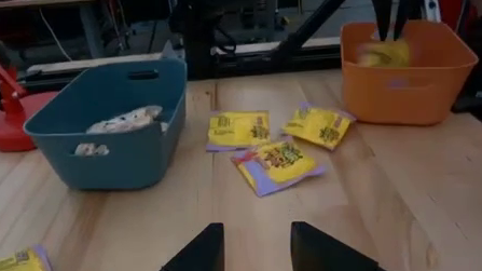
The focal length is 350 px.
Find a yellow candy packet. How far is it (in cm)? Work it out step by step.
Pixel: (238, 127)
Edge pixels: (208, 131), (269, 131)
Size in the image = 269 - 208 = 61 px
True size: about 7.7 cm
Depth = focal length * true size / size in the image = 350 * 7.7 / 61 = 44.2 cm
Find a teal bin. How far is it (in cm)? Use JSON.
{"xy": [119, 87], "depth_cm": 49.9}
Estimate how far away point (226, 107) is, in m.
0.52
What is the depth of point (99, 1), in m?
2.69
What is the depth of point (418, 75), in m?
0.39
